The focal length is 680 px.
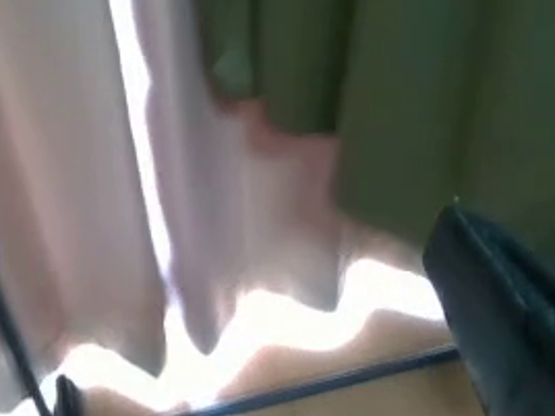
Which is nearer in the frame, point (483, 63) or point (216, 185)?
point (483, 63)

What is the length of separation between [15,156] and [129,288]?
0.727 ft

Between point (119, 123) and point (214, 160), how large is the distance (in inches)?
5.49

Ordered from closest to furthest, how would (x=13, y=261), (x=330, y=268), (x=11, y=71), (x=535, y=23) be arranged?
(x=535, y=23), (x=11, y=71), (x=13, y=261), (x=330, y=268)

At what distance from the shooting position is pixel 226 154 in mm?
760

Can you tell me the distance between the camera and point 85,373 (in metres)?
0.932

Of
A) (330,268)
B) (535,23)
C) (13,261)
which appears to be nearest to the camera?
(535,23)

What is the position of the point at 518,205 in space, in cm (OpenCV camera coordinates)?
(16.2, 0.0, 51.7)

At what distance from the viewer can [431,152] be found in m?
0.547

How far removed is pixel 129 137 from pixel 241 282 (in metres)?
0.339

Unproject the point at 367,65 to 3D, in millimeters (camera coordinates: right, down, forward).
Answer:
(61, -103, 527)

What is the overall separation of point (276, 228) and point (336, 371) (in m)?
0.220

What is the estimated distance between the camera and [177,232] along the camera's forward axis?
2.534 feet

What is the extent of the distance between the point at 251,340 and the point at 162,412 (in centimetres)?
16.5

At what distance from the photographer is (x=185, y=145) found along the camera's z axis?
69.0cm

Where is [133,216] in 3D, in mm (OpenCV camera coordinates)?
(-158, 8, 729)

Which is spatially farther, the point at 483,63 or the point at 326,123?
the point at 326,123

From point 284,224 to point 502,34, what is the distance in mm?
464

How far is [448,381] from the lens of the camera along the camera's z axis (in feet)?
3.082

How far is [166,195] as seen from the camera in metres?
0.728

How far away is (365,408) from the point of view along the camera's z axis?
909mm

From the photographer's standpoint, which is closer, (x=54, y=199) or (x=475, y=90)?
(x=475, y=90)

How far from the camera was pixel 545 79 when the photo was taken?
0.450 meters
